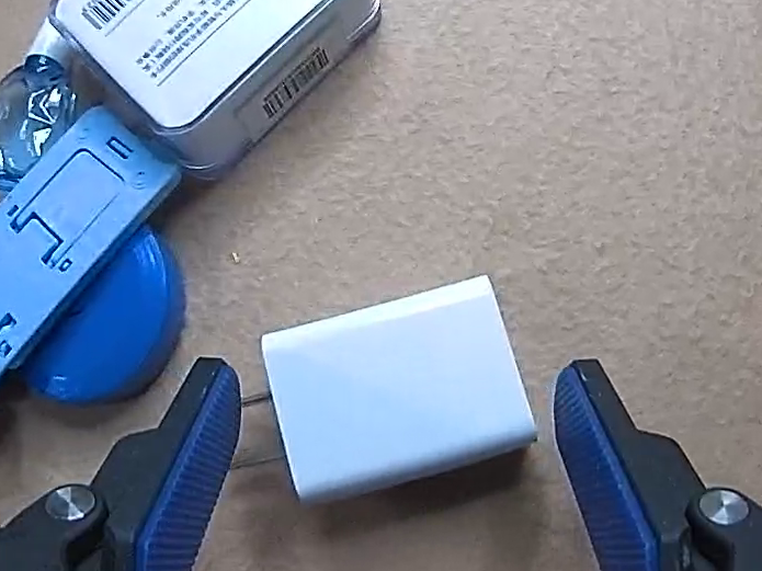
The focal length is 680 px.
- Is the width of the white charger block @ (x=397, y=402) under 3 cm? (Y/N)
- N.
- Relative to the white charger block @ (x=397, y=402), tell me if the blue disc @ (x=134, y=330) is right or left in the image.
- Left.
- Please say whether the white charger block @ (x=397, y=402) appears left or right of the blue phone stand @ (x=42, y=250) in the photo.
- Right.
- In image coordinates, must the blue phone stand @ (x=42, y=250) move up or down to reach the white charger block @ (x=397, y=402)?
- Down.
